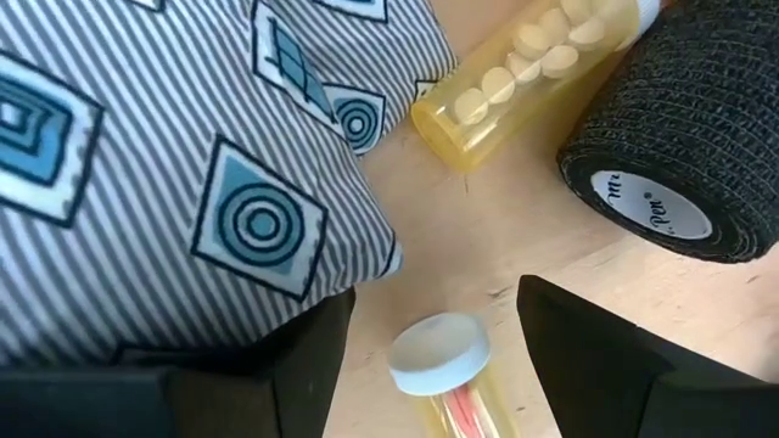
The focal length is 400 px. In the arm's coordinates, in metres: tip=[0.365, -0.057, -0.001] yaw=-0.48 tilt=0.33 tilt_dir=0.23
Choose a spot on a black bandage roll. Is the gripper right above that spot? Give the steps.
Black bandage roll: at (677, 134)
Going straight down, the gripper lands at: (419, 283)
Error right in the picture ≈ 0.047 m
Error up in the picture ≈ 0.041 m
Picture right, in the arm's axes = (cos(yaw), sin(yaw)) = (cos(-0.48), sin(-0.48)) = (0.887, -0.462)
Picture up, in the arm's axes = (-sin(yaw), cos(yaw)) = (0.462, 0.887)
Move = error right × picture right + error up × picture up = 0.047 × (0.887, -0.462) + 0.041 × (0.462, 0.887) = (0.061, 0.015) m
Target = tip + move = (0.365, -0.057) + (0.061, 0.015) = (0.426, -0.042) m
Length of the move = √(0.061² + 0.015²) = 0.063 m
Lined up (within 0.02 m)? 0.063 ≥ 0.02, so no
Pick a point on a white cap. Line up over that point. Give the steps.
White cap: at (438, 372)
Going straight down, the gripper lands at: (419, 283)
Error right in the picture ≈ 0.000 m
Error up in the picture ≈ -0.020 m
Picture right, in the arm's axes = (cos(yaw), sin(yaw)) = (cos(-0.48), sin(-0.48)) = (0.887, -0.462)
Picture up, in the arm's axes = (-sin(yaw), cos(yaw)) = (0.462, 0.887)
Move = error right × picture right + error up × picture up = 0.000 × (0.887, -0.462) + (-0.020) × (0.462, 0.887) = (-0.009, -0.018) m
Target = tip + move = (0.365, -0.057) + (-0.009, -0.018) = (0.356, -0.075) m
Length of the move = √((-0.009)² + (-0.018)²) = 0.02012 m
Lined up before the move (within 0.02 m)? 0.02012 ≥ 0.02, so no
